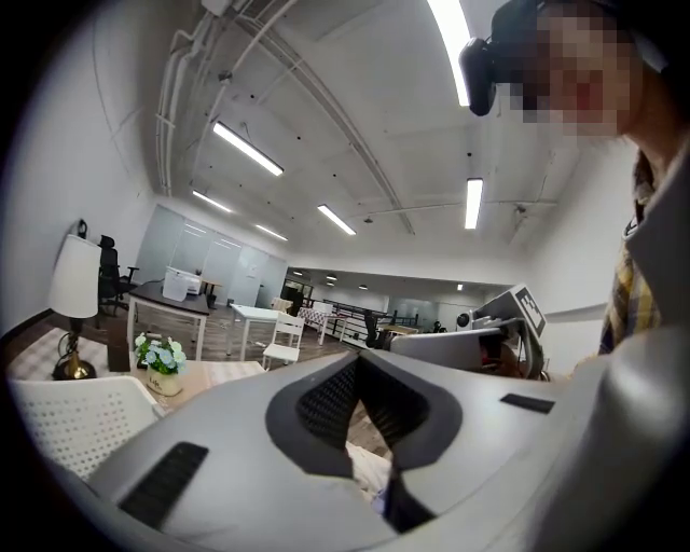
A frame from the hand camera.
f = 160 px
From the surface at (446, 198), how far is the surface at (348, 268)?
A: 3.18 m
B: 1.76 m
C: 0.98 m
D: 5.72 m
A: 3.18 m
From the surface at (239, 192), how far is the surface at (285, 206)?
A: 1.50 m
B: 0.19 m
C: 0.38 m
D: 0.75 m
A: 1.50 m
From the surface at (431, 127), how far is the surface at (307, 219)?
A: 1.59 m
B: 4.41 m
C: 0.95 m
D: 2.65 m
B: 4.41 m
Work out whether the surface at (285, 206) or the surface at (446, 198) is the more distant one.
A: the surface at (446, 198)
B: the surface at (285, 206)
B: the surface at (285, 206)
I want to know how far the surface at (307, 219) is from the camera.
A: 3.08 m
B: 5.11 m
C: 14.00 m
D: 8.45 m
B: 5.11 m
